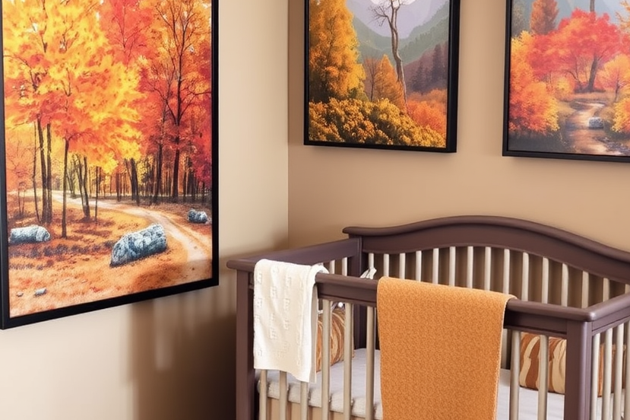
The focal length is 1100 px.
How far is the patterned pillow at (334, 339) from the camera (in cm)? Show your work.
Edge pixels: (320, 309), (319, 372)
Actual size ≈ 18.2 cm
Size in pixels = sqrt((320 - 319)^2 + (372 - 309)^2) = 63 px
Depth = focal length * actual size / size in pixels = 1100 * 18.2 / 63 = 317.8 cm
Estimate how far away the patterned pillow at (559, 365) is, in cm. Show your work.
Edge pixels: (519, 362), (613, 372)
Actual size ≈ 25.2 cm
Size in pixels = sqrt((613 - 519)^2 + (372 - 362)^2) = 95 px
Depth = focal length * actual size / size in pixels = 1100 * 25.2 / 95 = 291.8 cm
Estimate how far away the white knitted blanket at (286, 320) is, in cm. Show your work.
Edge pixels: (313, 264), (301, 381)
Actual size ≈ 31.3 cm
Size in pixels = sqrt((313 - 301)^2 + (381 - 264)^2) = 118 px
Depth = focal length * actual size / size in pixels = 1100 * 31.3 / 118 = 291.8 cm
